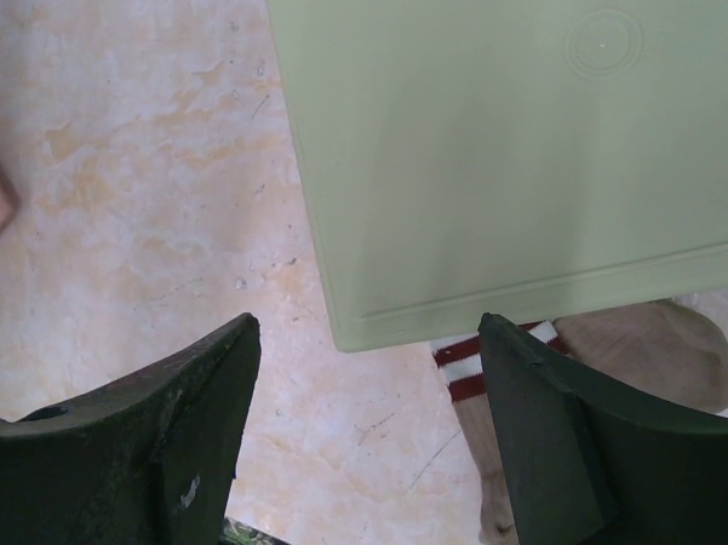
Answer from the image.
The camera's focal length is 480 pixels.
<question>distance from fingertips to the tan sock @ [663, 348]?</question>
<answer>174 millimeters</answer>
